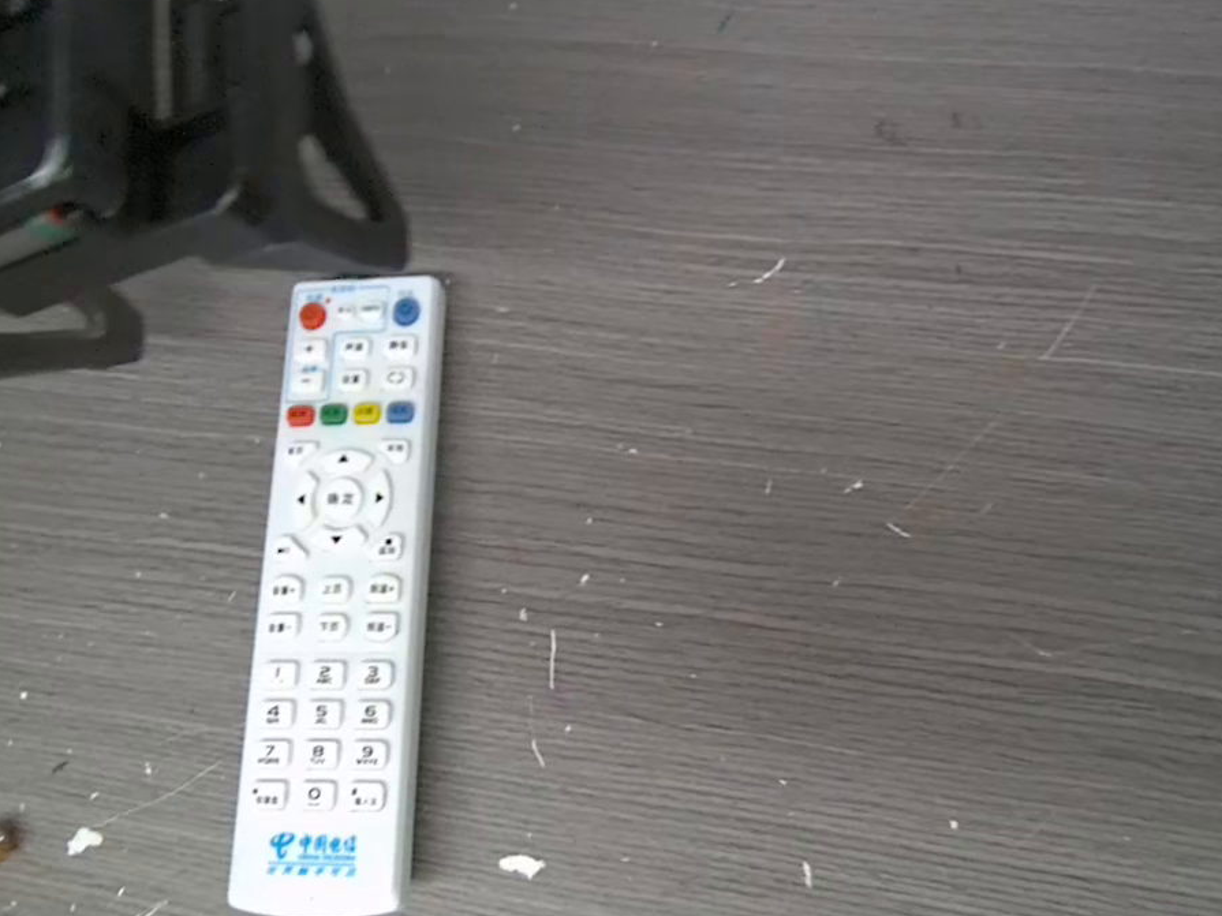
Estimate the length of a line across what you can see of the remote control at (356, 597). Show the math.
Physical size: about 5.0 cm
Edges: (261, 588), (424, 604)
Size in the image = sqrt((424 - 261)^2 + (604 - 588)^2) = 164 px
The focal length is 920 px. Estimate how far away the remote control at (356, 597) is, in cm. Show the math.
Distance = focal length * physical size / size in the image = 920 * 5.0 / 164 = 28.0 cm
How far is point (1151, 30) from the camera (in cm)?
30.0
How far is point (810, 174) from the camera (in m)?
0.303
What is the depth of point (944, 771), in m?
0.260
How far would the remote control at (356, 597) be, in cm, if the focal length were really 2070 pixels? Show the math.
Distance = focal length * physical size / size in the image = 2070 * 5.0 / 164 = 63.1 cm
